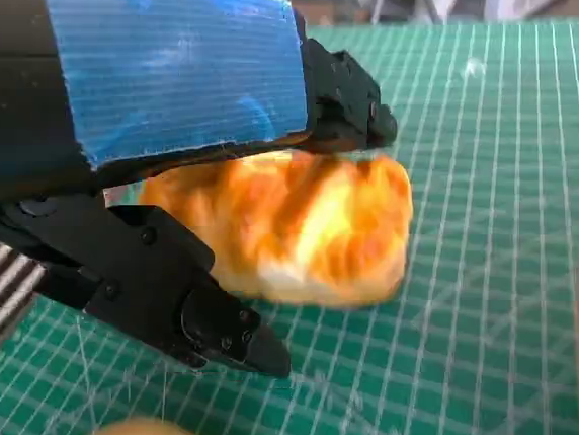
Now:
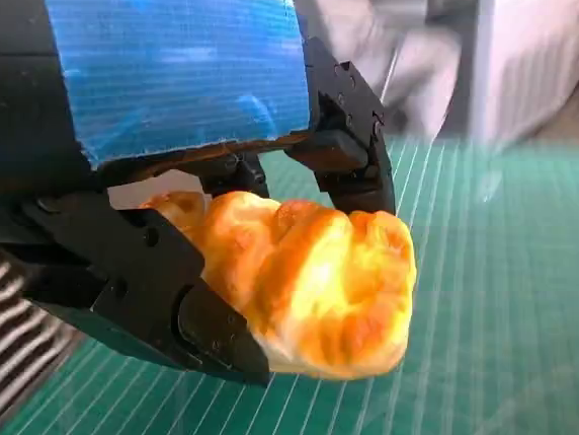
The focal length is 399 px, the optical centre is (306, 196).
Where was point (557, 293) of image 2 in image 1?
[536, 178]
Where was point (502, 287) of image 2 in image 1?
[482, 175]
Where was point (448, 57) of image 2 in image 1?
out of view
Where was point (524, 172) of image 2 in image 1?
[522, 50]
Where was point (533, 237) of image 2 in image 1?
[521, 122]
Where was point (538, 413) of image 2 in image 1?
[499, 290]
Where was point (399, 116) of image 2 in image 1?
out of view
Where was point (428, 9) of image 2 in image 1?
out of view
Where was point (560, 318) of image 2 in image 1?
[535, 202]
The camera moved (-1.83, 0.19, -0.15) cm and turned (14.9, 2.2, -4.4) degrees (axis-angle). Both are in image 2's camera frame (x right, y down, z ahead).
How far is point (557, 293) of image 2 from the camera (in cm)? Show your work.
In image 1: (536, 178)
Lens distortion: small
Without the rotation = (536, 178) rotated by (-14.9, -2.2, 4.4) degrees = (519, 300)
Disparity in x = 519 - 557 = -38 px
Pixels from centre = 519 - 306 = 213 px
Depth = (focal length × move right - pixels from centre × move ahead) / disparity = (399 × (-1.83) - 213 × (-0.15)) / (-38) = (-730.17 - (-31.95)) / (-38) = -698.22 / (-38) = 18.4 cm
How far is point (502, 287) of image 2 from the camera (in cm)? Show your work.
In image 1: (482, 175)
Lens distortion: small
Without the rotation = (482, 175) rotated by (-14.9, -2.2, 4.4) degrees = (465, 293)
Disparity in x = 465 - 502 = -37 px
Pixels from centre = 465 - 306 = 159 px
Depth = (focal length × move right - pixels from centre × move ahead) / disparity = (399 × (-1.83) - 159 × (-0.15)) / (-37) = (-730.17 - (-23.85)) / (-37) = -706.32 / (-37) = 19.1 cm
